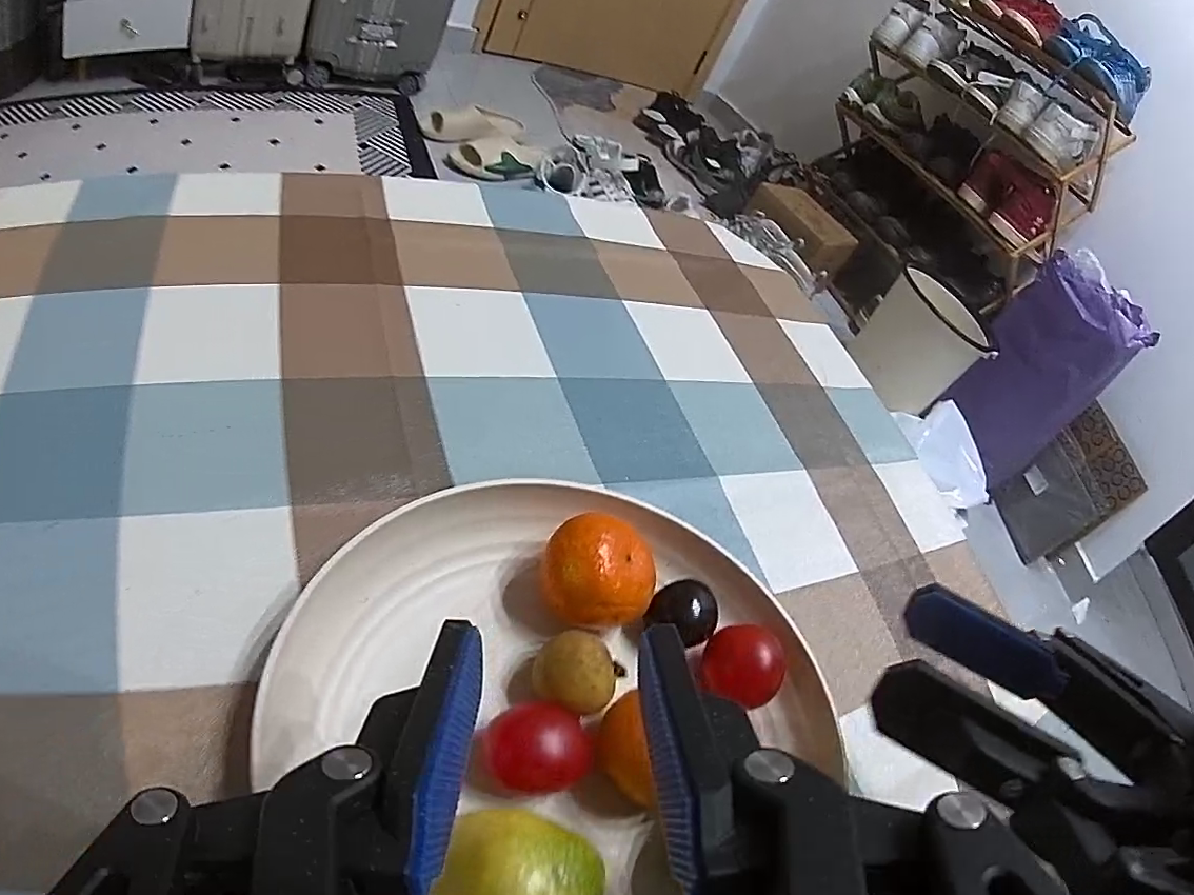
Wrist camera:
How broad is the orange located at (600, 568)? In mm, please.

About 47 millimeters.

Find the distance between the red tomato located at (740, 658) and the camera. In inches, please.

About 10 inches.

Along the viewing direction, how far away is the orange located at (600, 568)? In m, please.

About 0.25 meters.

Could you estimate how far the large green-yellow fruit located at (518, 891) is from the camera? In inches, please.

About 6 inches.

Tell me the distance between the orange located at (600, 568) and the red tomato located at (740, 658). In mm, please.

About 69 millimeters.

